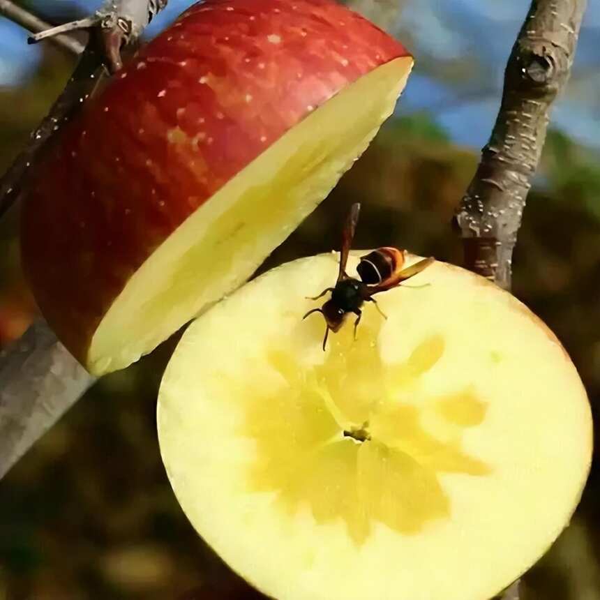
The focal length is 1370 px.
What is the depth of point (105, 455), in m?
0.337
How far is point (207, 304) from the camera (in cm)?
27.5
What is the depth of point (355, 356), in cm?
26.7
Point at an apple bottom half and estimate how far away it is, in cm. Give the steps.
Position in the image: (236, 224)
Opposite edges: (83, 363), (409, 68)
Size in the image = √((409 - 83)² + (363 - 68)²) = 440 px
Physical size ≈ 8.5 cm
Distance = focal length · physical size / size in the image = 1370 · 8.5 / 440 = 26.5 cm
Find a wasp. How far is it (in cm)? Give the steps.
Position in the image: (369, 282)
Opposite edges: (323, 349), (390, 248)
Size in the image = √((390 - 323)² + (349 - 248)²) = 121 px
Physical size ≈ 2.3 cm
Distance = focal length · physical size / size in the image = 1370 · 2.3 / 121 = 26.0 cm
